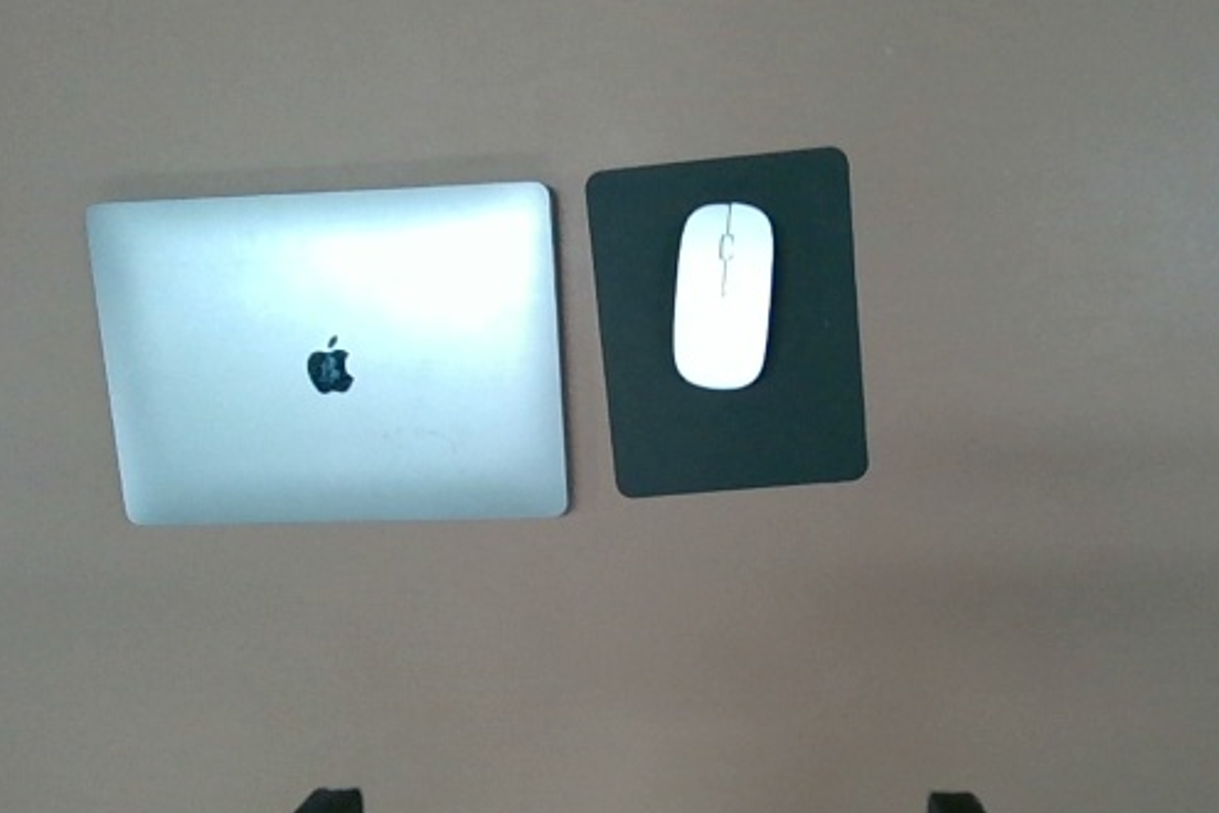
Query: If the robot shifts sideways to the camera's right, does it go toward or away from the silver laptop?
Options: away from | toward
Result: away from
Query: If the column index for the white mouse were accidentally copied from the silver laptop, would it be too large or too small, with columns numbered left to right?
Options: too large | too small
Result: too small
Query: If you rescaled a life-size picture of the silver laptop to the real size of the white mouse, would it get bigger?
Options: yes | no
Result: no
